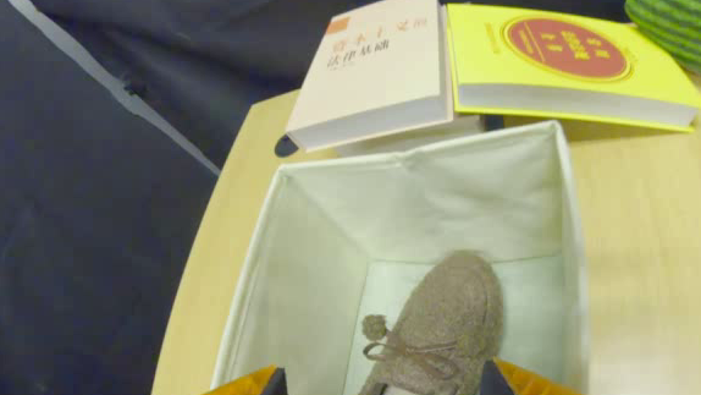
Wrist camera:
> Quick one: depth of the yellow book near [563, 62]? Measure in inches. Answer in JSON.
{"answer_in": 13.3}
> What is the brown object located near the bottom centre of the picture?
It is a brown shoe with a thin bow on it.
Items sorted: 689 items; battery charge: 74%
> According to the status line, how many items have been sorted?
A total of 689 items have been sorted.
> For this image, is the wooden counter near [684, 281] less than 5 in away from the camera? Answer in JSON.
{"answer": false}
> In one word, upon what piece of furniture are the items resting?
Table
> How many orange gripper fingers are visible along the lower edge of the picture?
Two orange fingers
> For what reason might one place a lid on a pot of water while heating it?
A lid retains heat, so the water comes to the boil more quickly.
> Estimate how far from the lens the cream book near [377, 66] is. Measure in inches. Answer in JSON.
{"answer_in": 16.2}
